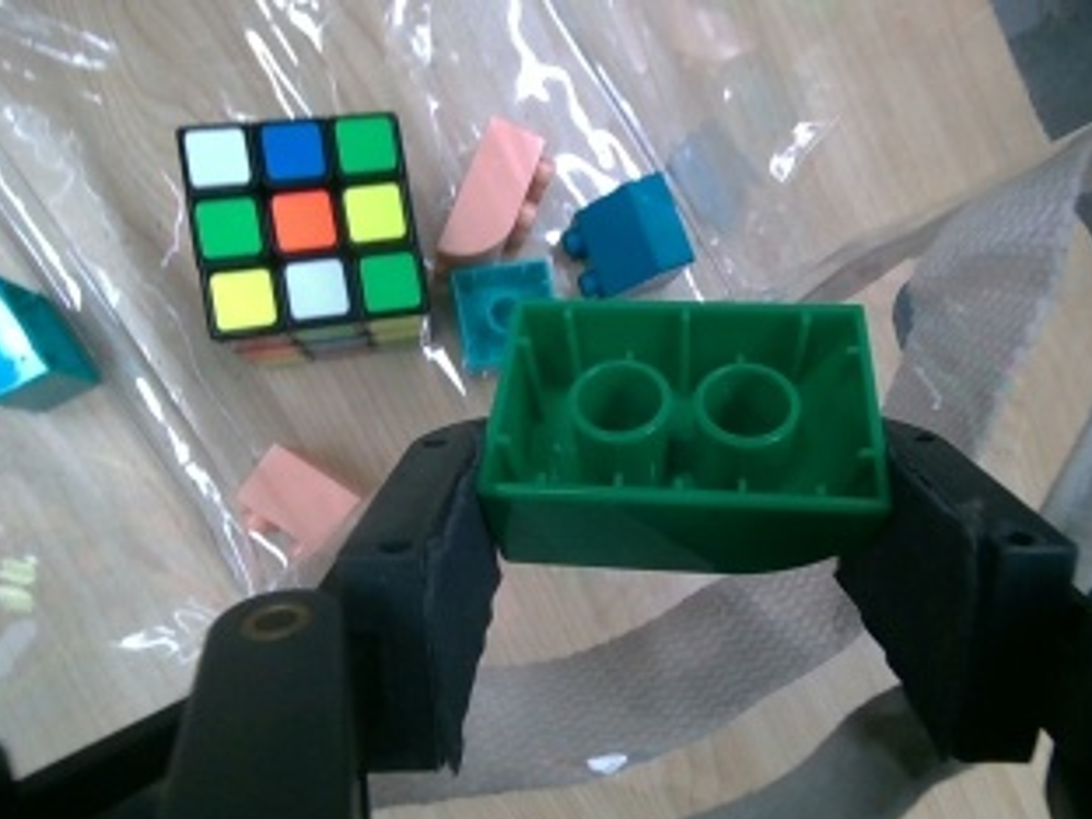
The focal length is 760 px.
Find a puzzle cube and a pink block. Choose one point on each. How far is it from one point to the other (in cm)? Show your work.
Puzzle cube: pixel (295, 183), depth ≈ 19.7 cm
Pink block: pixel (509, 176), depth ≈ 23.7 cm
Gap across the image ≈ 5.2 cm
Depth gap = 23.7 − 19.7 = 4.0 cm
Total distance = √(gap across the image² + depth gap²) = √(5.2² + 4.0²) = 6.6 cm
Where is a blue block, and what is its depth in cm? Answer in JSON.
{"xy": [22, 365], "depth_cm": 20.2}
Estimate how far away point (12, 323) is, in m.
0.20
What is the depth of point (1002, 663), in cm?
6.7
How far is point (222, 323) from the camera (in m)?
0.19
